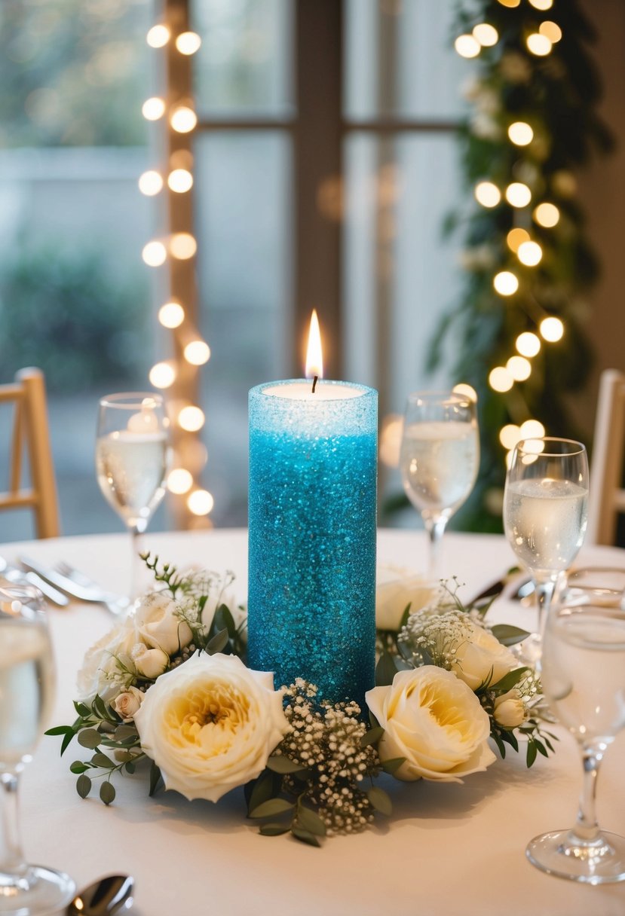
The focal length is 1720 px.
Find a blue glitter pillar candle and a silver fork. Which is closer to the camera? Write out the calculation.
Blue glitter pillar candle: at (314, 534), depth ≈ 105.9 cm
Silver fork: at (94, 590), depth ≈ 139.0 cm
Comparison: 105.9 < 139.0
Answer: blue glitter pillar candle
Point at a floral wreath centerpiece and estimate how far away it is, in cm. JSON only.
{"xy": [292, 726], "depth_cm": 104.1}
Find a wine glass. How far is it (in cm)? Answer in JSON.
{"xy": [545, 513], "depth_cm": 118.8}
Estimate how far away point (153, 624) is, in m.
1.10
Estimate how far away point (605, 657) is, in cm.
95.7
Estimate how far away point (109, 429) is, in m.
1.36
